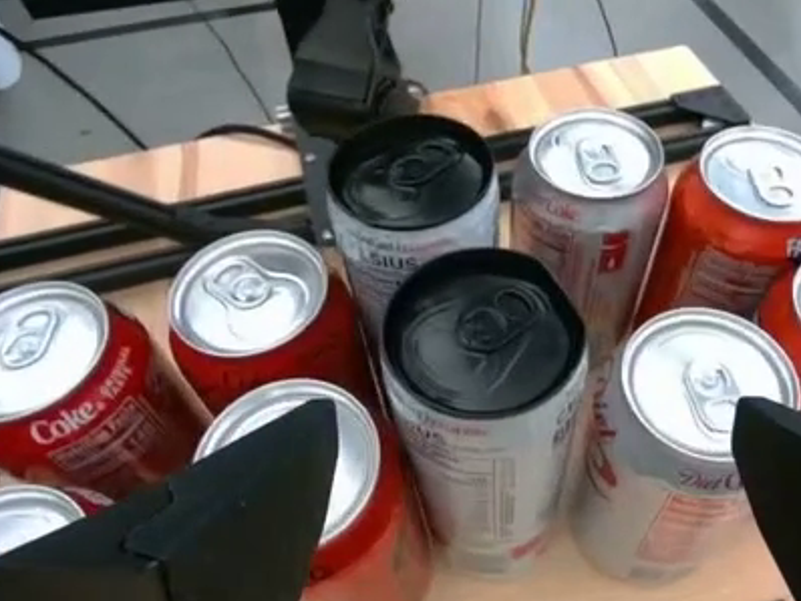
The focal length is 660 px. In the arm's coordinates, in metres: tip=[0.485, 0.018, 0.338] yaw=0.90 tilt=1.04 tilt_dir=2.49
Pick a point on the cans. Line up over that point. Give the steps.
Cans: at (488, 378)
Where the gripper would land: (531, 572)
Offset right in the picture ~ -0.010 m
Offset up in the picture ~ 0.040 m
Picture right, in the arm's axes = (cos(yaw), sin(yaw)) = (cos(0.90), sin(0.90)) = (0.622, 0.783)
Picture up, in the arm's axes = (-sin(yaw), cos(yaw)) = (-0.783, 0.622)
Move = offset right * picture right + offset up * picture up = -0.010 * (0.622, 0.783) + 0.040 * (-0.783, 0.622) = (-0.038, 0.017) m
Target = tip + move = (0.485, 0.018) + (-0.038, 0.017) = (0.447, 0.035) m
Distance to move = sqrt((-0.038)**2 + 0.017**2) = 0.042 m
Already lined up (within 0.02 m)? 0.042 >= 0.02, so no
